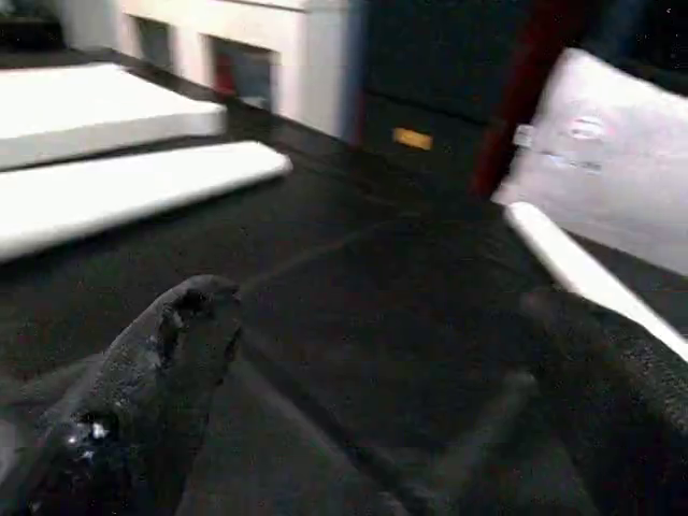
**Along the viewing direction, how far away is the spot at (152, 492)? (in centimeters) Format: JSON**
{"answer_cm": 6.0}

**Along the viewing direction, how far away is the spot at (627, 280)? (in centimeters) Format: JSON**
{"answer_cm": 45.7}

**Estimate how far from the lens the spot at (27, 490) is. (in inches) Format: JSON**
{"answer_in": 1.9}

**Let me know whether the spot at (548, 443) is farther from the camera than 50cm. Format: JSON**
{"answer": false}

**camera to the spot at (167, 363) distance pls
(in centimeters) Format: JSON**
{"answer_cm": 6.7}

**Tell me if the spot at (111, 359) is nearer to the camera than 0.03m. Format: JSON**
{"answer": false}

